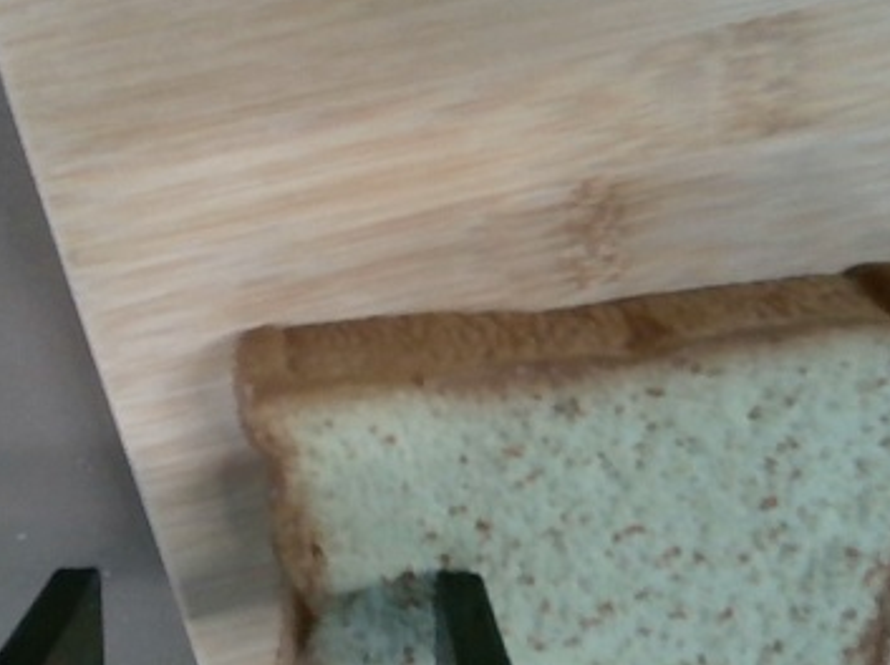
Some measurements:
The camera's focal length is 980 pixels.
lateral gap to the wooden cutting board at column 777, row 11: 7.6 cm to the right.
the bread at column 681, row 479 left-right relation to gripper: Right.
